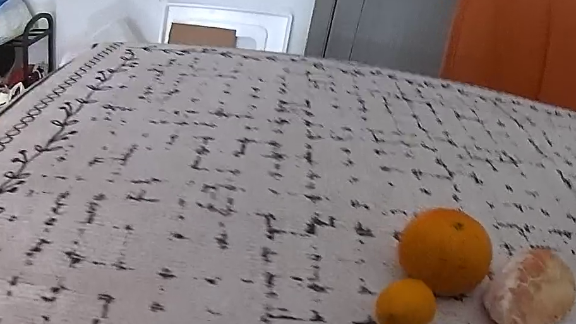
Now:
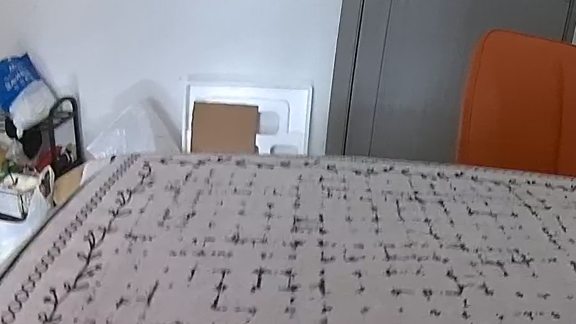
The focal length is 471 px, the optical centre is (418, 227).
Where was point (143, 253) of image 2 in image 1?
[121, 121]
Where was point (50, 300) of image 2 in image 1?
[19, 160]
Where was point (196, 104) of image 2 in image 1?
[174, 25]
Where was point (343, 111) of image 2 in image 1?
[321, 41]
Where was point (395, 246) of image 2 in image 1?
[383, 132]
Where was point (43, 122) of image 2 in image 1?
[18, 38]
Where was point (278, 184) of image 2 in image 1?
[263, 73]
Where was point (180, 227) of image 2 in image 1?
[161, 100]
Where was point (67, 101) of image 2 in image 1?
[43, 17]
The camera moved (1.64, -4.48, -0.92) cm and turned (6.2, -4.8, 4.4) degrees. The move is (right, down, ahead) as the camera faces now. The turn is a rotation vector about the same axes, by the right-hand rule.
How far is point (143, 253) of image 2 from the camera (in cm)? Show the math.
In image 1: (121, 121)
Lens distortion: too large to triangulate
Depth ≈ 29.0 cm
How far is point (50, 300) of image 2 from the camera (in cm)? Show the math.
In image 1: (19, 160)
Lens distortion: too large to triangulate
Depth ≈ 22.5 cm
